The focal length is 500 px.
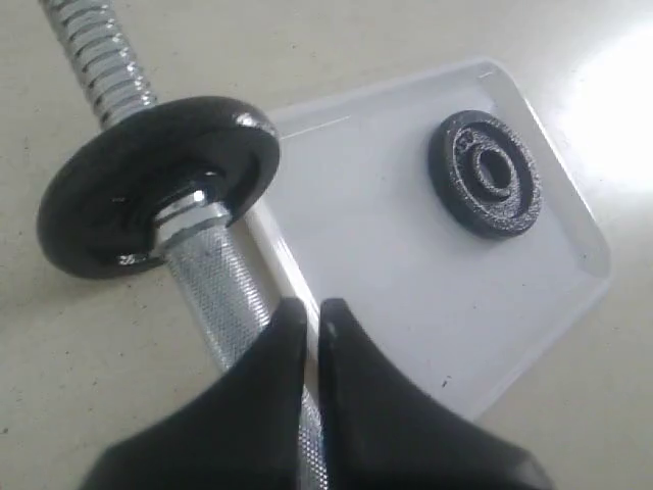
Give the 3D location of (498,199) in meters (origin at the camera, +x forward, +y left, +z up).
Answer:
(0.322, -0.111, 0.015)

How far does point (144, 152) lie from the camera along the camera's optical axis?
13.7 centimetres

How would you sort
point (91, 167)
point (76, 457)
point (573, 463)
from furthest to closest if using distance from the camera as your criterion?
point (573, 463) → point (76, 457) → point (91, 167)

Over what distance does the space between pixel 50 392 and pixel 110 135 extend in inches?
4.52

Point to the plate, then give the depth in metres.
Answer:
[485,174], 0.334 metres

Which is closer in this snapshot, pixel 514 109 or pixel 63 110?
pixel 63 110

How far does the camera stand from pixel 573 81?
435 mm

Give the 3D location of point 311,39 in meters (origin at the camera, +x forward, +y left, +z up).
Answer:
(0.316, 0.008, 0.115)

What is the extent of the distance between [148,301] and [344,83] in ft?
0.578

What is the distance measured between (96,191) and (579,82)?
1.399 feet

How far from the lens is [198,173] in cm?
15.8

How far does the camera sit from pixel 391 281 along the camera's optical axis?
277mm

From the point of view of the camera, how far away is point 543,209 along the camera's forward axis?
1.166 feet

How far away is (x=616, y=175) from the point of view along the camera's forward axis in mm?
410

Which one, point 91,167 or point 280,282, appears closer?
point 91,167

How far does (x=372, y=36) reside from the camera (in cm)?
34.0

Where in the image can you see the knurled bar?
(220, 282)

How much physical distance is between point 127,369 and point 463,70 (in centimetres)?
30.0

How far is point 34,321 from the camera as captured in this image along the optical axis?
198 millimetres
